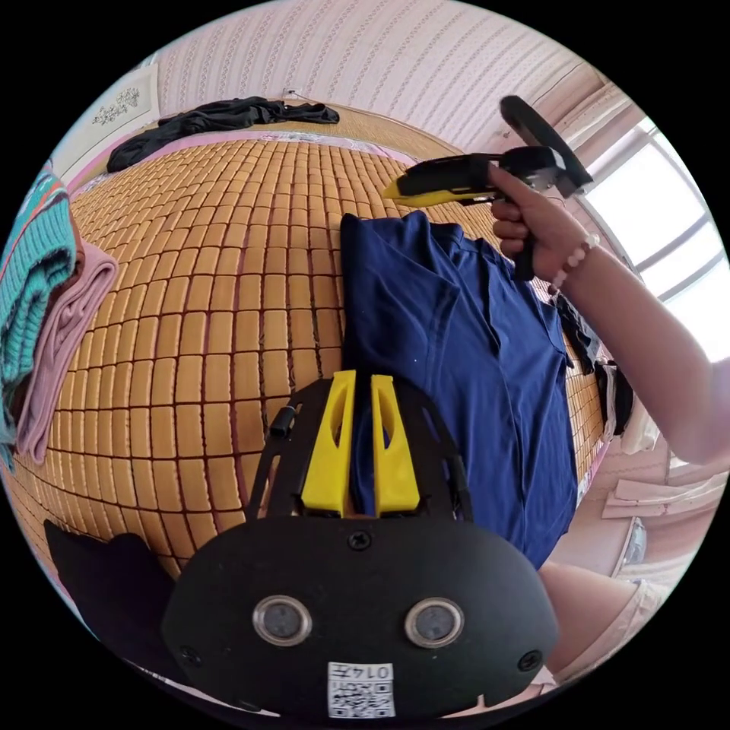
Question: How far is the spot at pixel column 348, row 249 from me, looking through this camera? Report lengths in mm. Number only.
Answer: 238

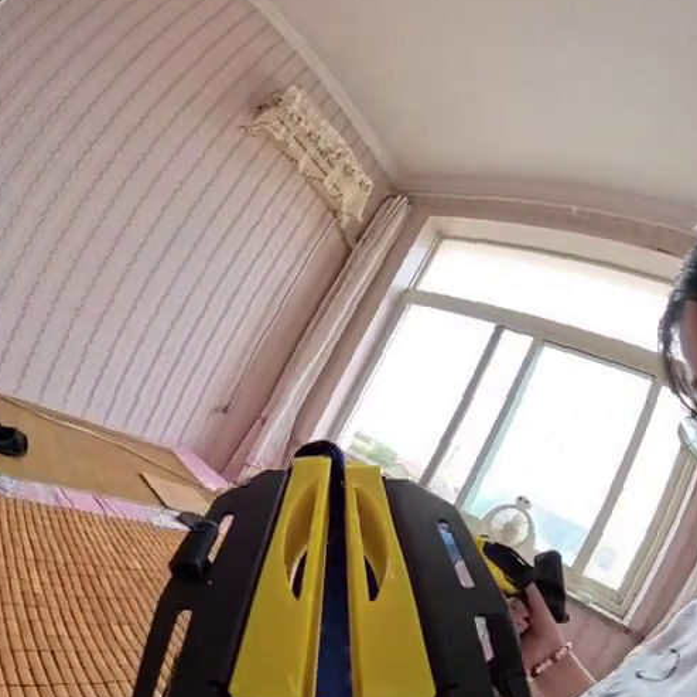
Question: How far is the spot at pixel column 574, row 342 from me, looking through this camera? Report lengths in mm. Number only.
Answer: 2561

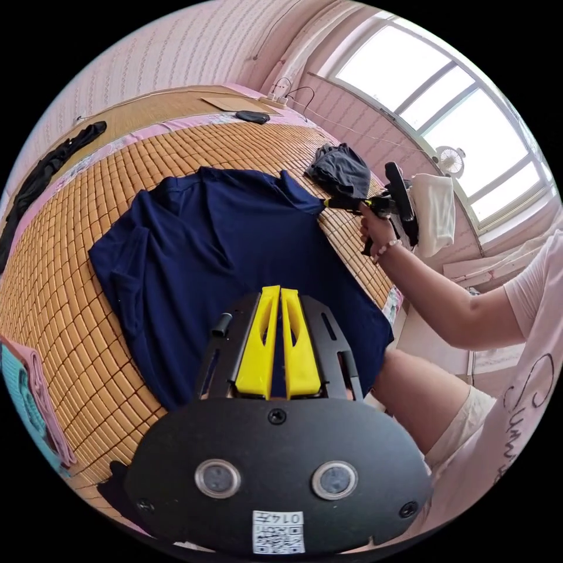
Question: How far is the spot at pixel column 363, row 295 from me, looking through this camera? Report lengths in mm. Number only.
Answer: 419

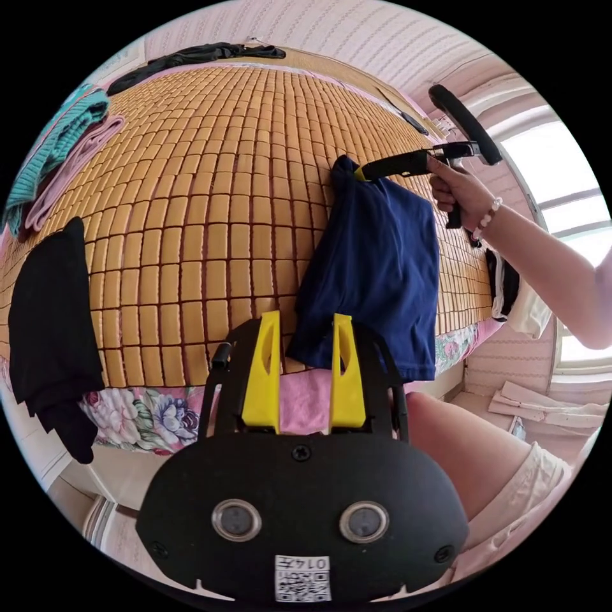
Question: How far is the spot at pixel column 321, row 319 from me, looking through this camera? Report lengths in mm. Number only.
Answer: 214

